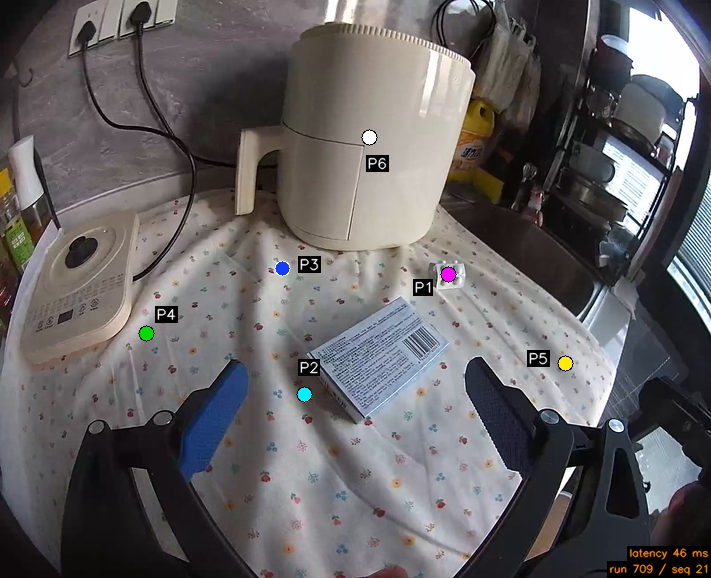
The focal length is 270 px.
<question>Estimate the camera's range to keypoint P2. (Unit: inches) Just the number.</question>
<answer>7.7</answer>
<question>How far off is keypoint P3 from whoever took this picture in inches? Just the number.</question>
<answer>11.3</answer>
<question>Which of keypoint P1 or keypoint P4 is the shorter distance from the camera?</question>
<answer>keypoint P4</answer>
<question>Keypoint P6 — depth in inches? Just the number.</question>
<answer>9.0</answer>
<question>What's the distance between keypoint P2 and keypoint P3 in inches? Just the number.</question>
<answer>5.5</answer>
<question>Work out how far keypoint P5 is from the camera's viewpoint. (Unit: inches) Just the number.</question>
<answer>9.6</answer>
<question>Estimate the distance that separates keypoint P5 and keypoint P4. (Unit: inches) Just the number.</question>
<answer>17.7</answer>
